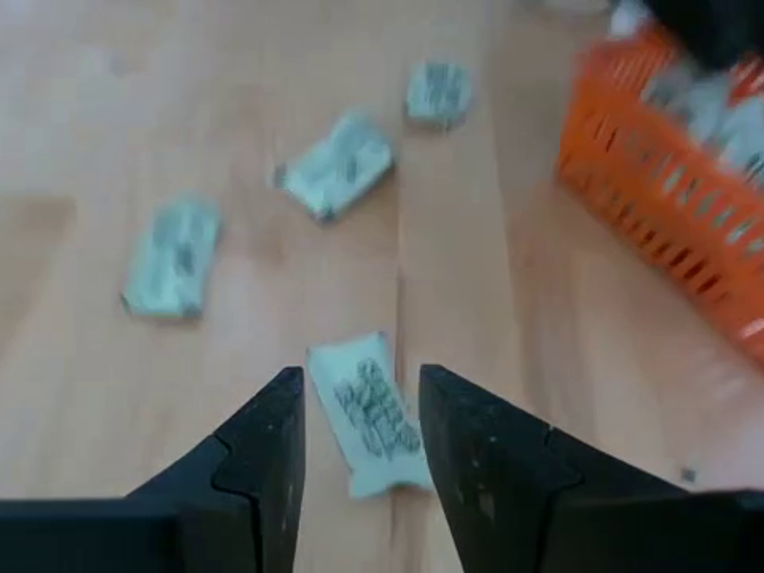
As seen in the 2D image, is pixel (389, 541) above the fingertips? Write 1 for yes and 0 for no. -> 0
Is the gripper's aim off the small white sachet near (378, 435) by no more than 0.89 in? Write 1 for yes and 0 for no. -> 0
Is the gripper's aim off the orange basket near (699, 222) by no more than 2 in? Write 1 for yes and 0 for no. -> 0
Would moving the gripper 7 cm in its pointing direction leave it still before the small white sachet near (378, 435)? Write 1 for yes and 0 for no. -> 0
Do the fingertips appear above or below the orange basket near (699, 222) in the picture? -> below
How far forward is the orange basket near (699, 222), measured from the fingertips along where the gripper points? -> 89 mm
